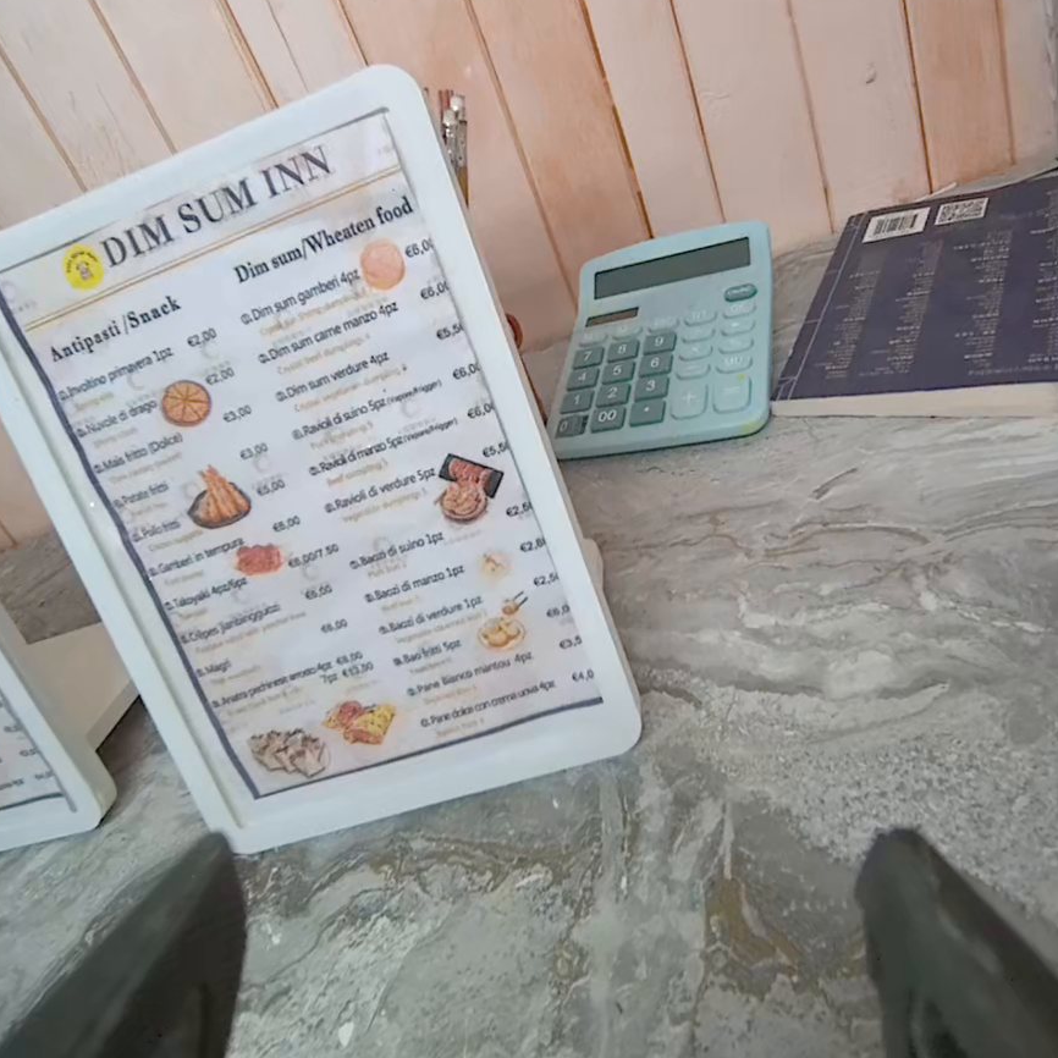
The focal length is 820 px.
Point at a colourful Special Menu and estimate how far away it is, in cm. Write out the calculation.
Pixel: (249, 348)
Opposite edges: (184, 194), (402, 758)
Span in pixels = sqrt((402 - 184)^2 + (758 - 194)^2) = 605 px
Real span: about 19.8 cm
Depth = focal length * real span / span in pixels = 820 * 19.8 / 605 = 26.8 cm
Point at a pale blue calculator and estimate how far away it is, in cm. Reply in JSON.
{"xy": [672, 343], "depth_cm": 45.5}
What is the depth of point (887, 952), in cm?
8.7
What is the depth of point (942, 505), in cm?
32.6
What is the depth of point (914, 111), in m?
0.53
